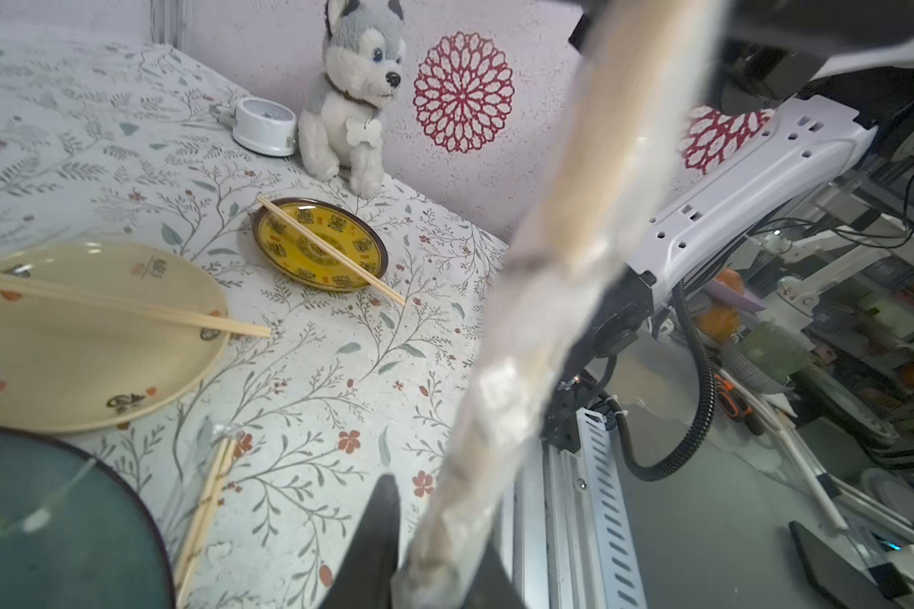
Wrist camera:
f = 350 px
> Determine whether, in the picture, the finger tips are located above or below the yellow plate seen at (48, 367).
below
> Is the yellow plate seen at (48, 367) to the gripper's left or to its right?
left
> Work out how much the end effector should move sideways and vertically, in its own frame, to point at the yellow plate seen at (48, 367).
left by 8.9 inches, then down by 1.8 inches
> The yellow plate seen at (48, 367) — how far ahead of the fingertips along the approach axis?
4.2 inches
